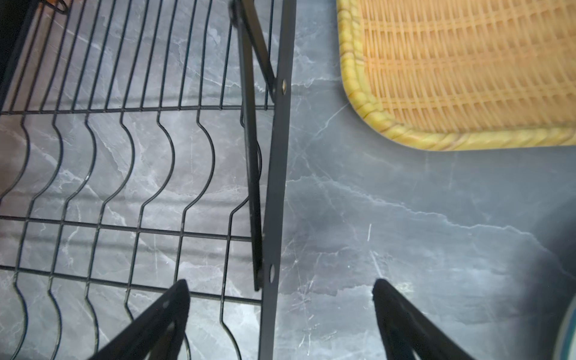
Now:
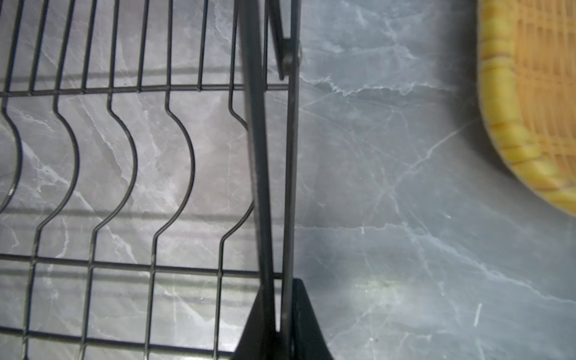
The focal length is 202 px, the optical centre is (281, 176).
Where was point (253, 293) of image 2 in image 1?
[211, 241]
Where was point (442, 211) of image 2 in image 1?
[338, 162]
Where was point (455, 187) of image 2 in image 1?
[346, 144]
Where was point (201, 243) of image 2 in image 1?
[174, 209]
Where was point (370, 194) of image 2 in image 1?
[288, 158]
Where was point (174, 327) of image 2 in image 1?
[155, 273]
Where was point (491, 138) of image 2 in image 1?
[351, 104]
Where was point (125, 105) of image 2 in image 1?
[120, 120]
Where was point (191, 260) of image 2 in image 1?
[167, 221]
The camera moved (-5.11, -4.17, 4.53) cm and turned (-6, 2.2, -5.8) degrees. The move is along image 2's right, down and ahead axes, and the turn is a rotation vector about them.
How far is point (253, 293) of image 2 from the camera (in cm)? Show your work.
Same point in image 1: (211, 241)
Lens distortion: small, but non-square pixels can throw off triangulation
Depth by eye ≈ 12.2 cm
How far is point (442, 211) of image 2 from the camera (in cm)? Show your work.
Same point in image 1: (338, 162)
Lens distortion: small
Without the rotation = (338, 162) rotated by (6, -2.2, 5.8) degrees = (333, 146)
Disparity in x = 333 − 442 = -109 px
Pixels from centre = 333 − 281 = 52 px
Depth = (focal length × move right − pixels from centre × move ahead) / disparity = (202 × (-5.11) − 52 × 4.53) / (-109) = (-1032.22 − 235.56) / (-109) = -1267.78 / (-109) = 11.6 cm
